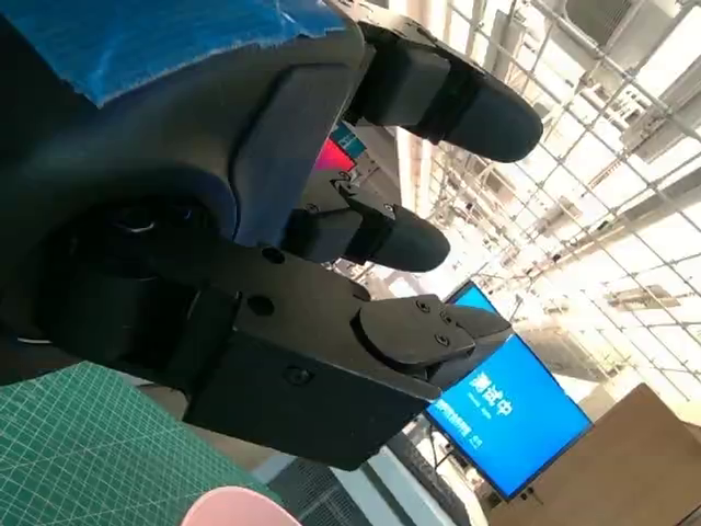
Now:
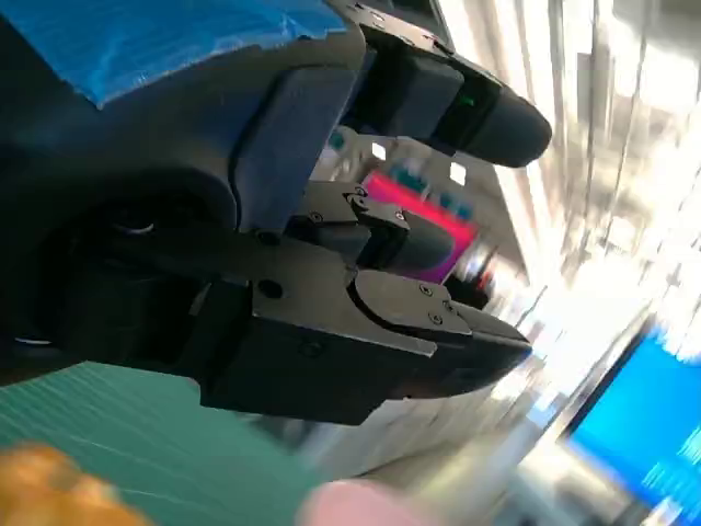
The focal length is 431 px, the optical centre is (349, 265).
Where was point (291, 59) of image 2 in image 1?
on the gripper
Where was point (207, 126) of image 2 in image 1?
on the gripper
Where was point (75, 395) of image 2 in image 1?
out of view
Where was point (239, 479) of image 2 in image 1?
out of view
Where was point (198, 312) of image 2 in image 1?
on the gripper
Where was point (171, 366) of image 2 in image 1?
on the gripper
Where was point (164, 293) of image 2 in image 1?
on the gripper
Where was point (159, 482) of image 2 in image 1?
out of view
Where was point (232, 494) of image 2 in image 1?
out of view
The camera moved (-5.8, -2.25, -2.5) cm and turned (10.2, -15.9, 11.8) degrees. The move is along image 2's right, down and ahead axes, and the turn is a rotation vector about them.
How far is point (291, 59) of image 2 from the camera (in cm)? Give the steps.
In image 1: it moves with the camera, so can't triangulate
Estimated depth ~ 6.1 cm
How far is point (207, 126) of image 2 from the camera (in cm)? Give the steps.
In image 1: it moves with the camera, so can't triangulate
Estimated depth ~ 5.9 cm
